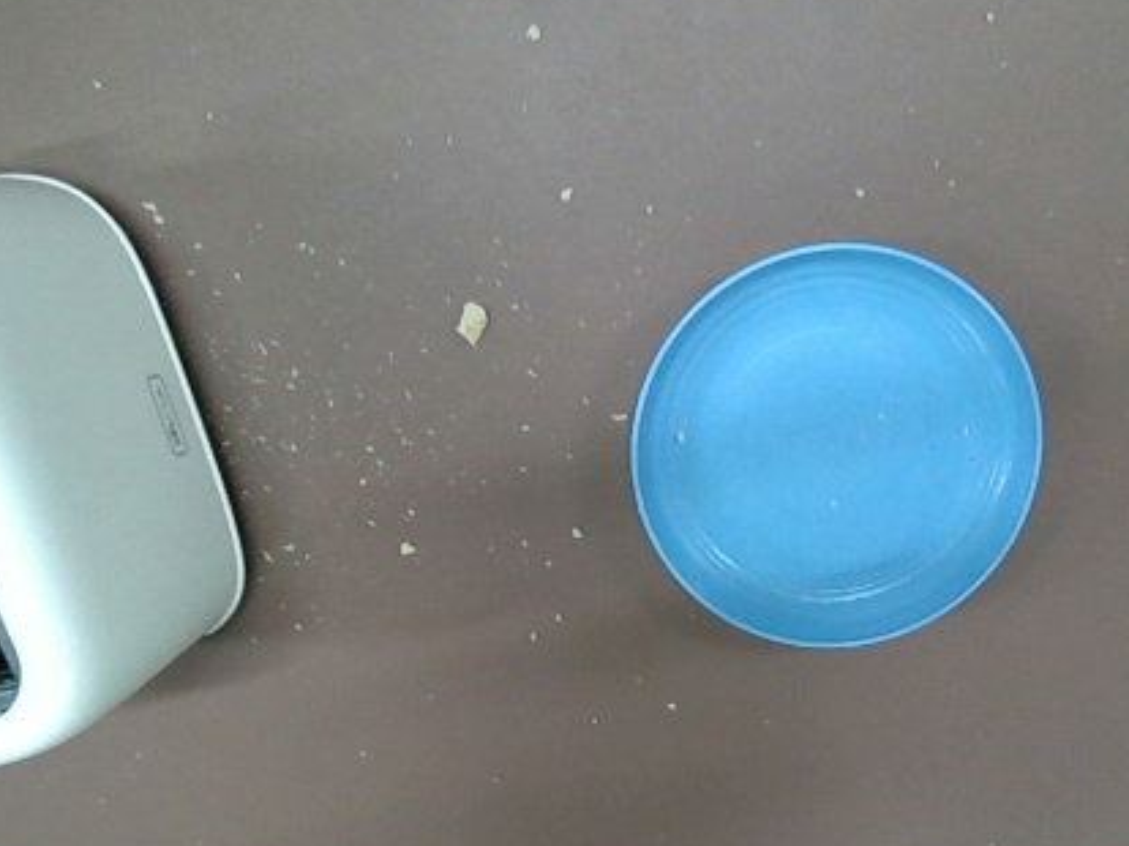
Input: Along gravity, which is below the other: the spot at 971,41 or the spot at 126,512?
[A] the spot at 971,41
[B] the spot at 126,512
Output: A
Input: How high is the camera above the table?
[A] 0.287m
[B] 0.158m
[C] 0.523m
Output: C
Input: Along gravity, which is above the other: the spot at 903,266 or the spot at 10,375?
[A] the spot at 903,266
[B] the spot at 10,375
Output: B
